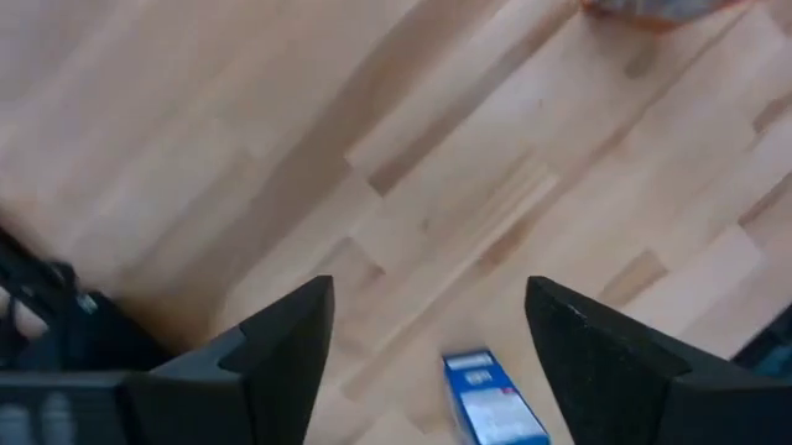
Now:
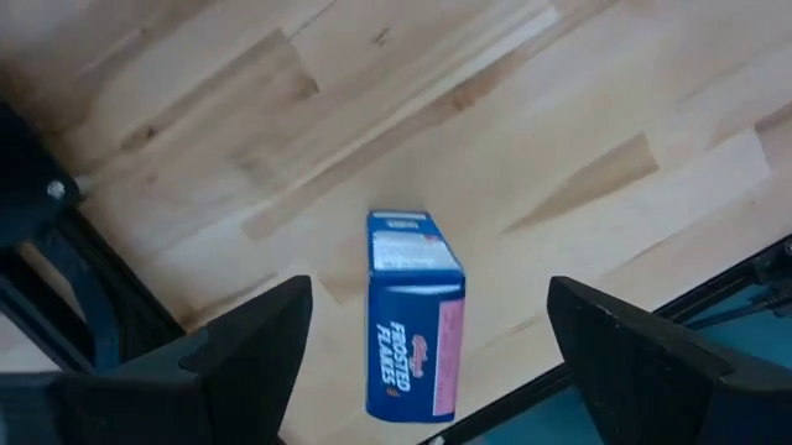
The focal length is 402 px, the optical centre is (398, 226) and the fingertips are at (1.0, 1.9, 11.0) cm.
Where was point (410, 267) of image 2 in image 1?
[506, 438]
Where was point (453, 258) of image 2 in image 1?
[534, 418]
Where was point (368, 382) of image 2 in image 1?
out of view
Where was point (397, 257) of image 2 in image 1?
[493, 428]
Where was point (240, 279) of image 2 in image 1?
[344, 431]
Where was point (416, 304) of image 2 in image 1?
out of view
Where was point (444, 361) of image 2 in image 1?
out of view
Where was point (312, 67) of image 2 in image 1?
[377, 257]
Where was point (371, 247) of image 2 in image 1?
[464, 410]
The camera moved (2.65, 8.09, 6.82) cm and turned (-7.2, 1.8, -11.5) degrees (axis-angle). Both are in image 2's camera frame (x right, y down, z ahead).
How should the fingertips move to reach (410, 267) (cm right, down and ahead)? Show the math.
Match in image 1: (506, 438)
Lens distortion: small
Without the rotation = (506, 438) rotated by (7.2, -1.8, 11.5) degrees = (450, 391)
Shift in y = 391 - 267 = 124 px
Pixels from centre = 391 - 226 = 165 px
Depth = (focal length * move down - pixels from centre * move ahead) / shift = (402 * 8.09 - 165 * 6.82) / 124 = (3252.18 - 1125.3) / 124 = 2126.88 / 124 = 17.2 cm
Right of the camera = (x - centre x) * depth / focal length = (410 - 398) * 17.2 / 402 = 0.5 cm
Down from the camera = (y - centre y) * depth / focal length = (267 - 226) * 17.2 / 402 = 1.8 cm
From the fingertips = (right, down, depth) - fingertips = (0.5, 1.8, 17.2) - (1.0, 1.9, 11.0) = (-0.5, -0.1, 6.2) cm
Between the fingers? no
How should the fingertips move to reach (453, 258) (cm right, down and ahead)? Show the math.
Match in image 1: (534, 418)
Lens distortion: small
Without the rotation = (534, 418) rotated by (7.2, -1.8, 11.5) degrees = (480, 378)
Shift in y = 378 - 258 = 120 px
Pixels from centre = 378 - 226 = 152 px
Depth = (focal length * move down - pixels from centre * move ahead) / shift = (402 * 8.09 - 152 * 6.82) / 120 = (3252.18 - 1036.64) / 120 = 2215.54 / 120 = 18.5 cm
Right of the camera = (x - centre x) * depth / focal length = (453 - 398) * 18.5 / 402 = 2.5 cm
Down from the camera = (y - centre y) * depth / focal length = (258 - 226) * 18.5 / 402 = 1.5 cm
From the fingertips = (right, down, depth) - fingertips = (2.5, 1.5, 18.5) - (1.0, 1.9, 11.0) = (1.5, -0.4, 7.5) cm
Between the fingers? no
